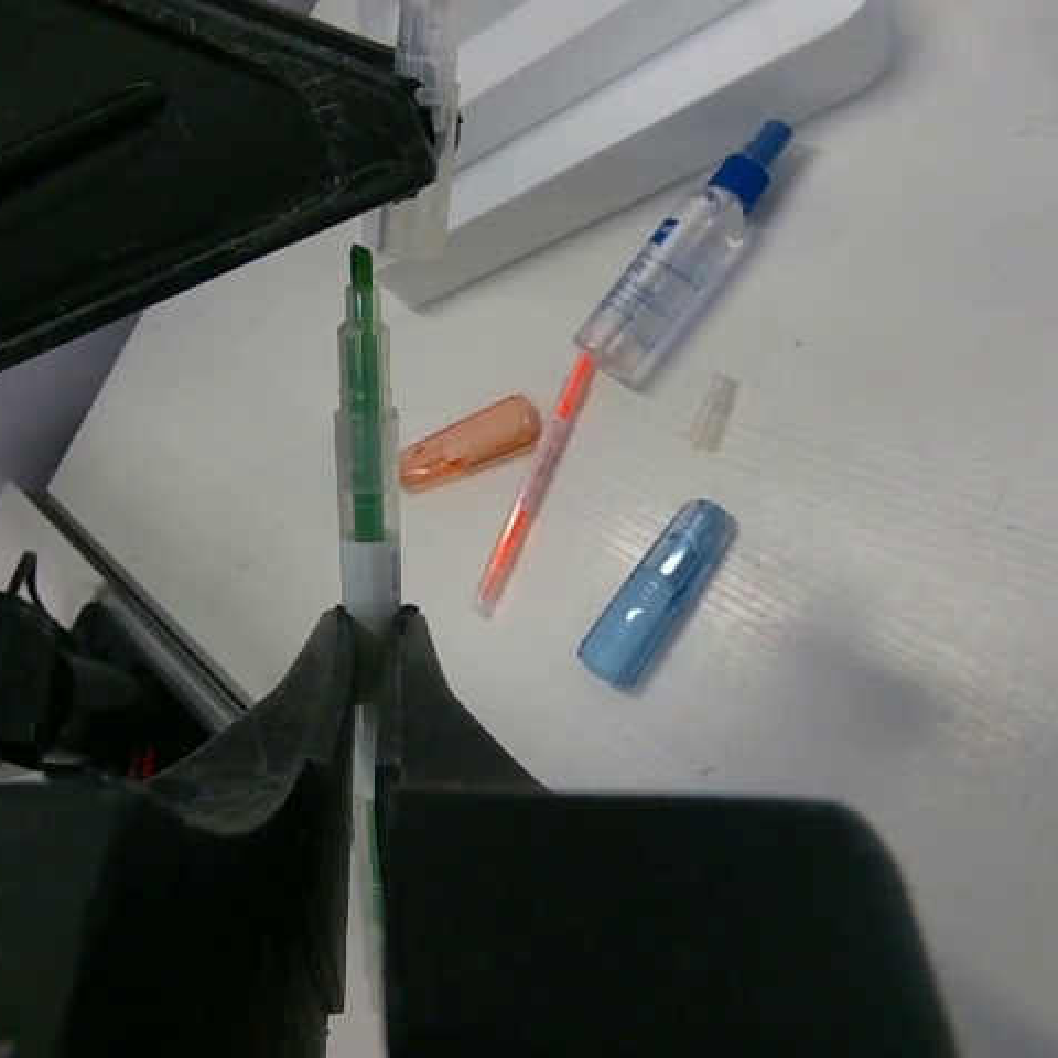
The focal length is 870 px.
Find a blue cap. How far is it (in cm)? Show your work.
Pixel: (739, 175)
Edges: (732, 193), (782, 123)
Size in pixels = √((782 - 732)² + (193 - 123)²) = 86 px
True size ≈ 3.8 cm
Depth = focal length × true size / size in pixels = 870 × 3.8 / 86 = 38.4 cm
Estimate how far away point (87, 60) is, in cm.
10.7
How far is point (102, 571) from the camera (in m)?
0.604
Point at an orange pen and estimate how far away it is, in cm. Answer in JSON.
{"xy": [574, 395], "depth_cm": 41.2}
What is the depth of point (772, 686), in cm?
32.2
